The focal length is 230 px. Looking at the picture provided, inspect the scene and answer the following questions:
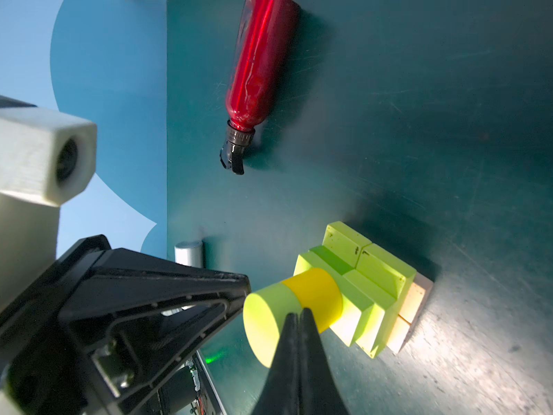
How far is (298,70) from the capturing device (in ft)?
0.69

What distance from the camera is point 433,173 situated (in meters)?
0.13

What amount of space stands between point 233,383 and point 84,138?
425mm

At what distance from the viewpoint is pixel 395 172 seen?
151 mm

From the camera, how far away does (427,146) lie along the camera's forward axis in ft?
0.44

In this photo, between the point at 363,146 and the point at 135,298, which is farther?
the point at 363,146

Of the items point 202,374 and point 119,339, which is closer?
point 119,339

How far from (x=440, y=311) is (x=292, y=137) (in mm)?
173

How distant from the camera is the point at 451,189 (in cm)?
12.7

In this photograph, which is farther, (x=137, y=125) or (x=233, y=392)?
(x=137, y=125)

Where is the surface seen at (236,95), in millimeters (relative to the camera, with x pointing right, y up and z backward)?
(-37, 101, -222)

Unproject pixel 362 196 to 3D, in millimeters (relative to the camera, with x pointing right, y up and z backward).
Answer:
(66, 8, -173)

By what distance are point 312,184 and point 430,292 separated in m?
0.12

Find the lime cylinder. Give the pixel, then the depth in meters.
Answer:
(267,327), 0.103 meters

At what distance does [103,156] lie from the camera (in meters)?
0.57

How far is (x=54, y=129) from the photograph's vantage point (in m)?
0.09

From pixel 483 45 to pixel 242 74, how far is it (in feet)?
0.57

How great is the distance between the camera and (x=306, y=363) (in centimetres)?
7.0
